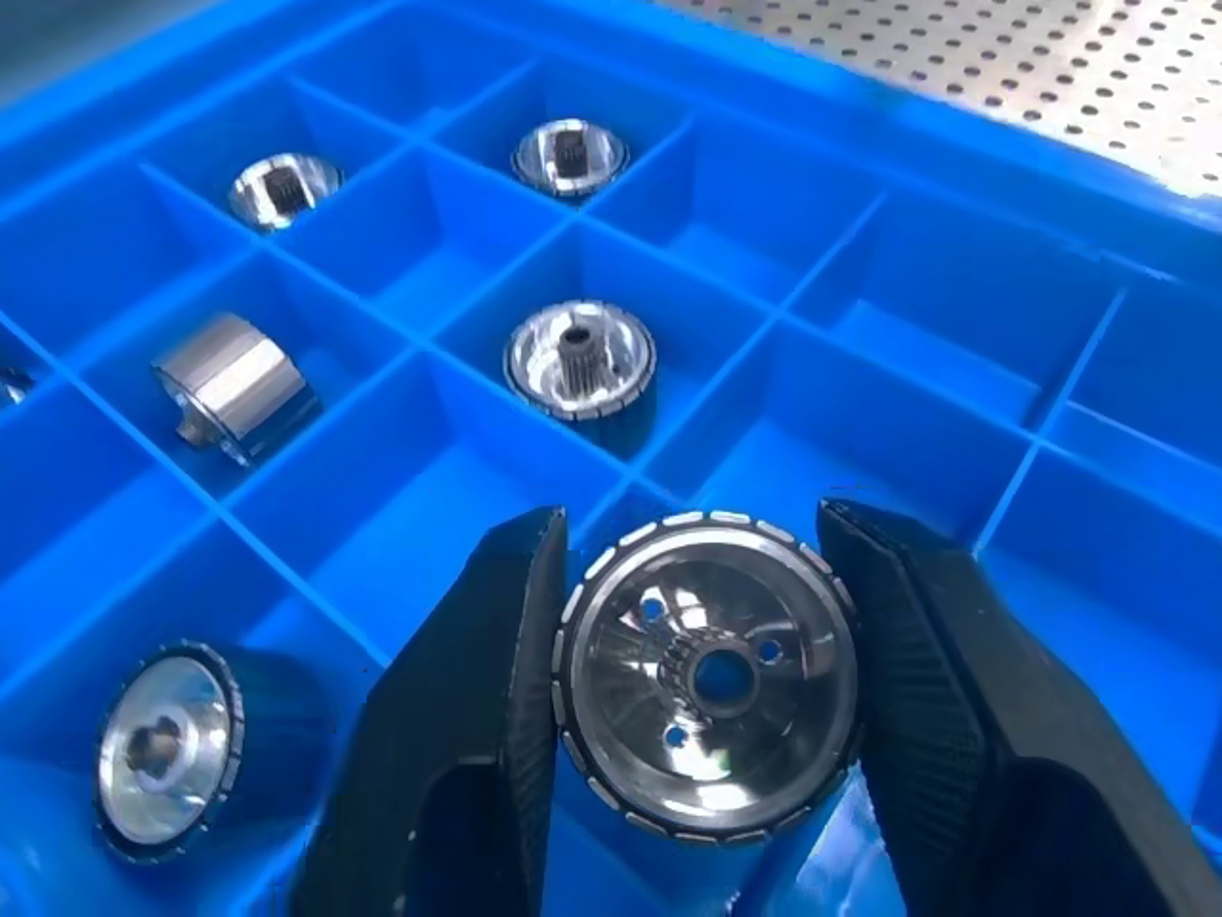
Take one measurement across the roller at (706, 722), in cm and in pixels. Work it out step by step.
Actual size ≈ 3.5 cm
Endpoints: (706, 512), (706, 843)
Size in pixels = 843 − 512 = 331 px
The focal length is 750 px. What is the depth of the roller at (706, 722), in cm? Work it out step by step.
Depth = focal length × actual size ÷ size in pixels = 750 × 3.5 ÷ 331 = 7.9 cm
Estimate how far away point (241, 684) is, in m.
0.127
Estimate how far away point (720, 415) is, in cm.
16.4
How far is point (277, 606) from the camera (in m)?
0.158
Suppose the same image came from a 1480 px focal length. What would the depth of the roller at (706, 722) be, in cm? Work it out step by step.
Depth = focal length × actual size ÷ size in pixels = 1480 × 3.5 ÷ 331 = 15.6 cm
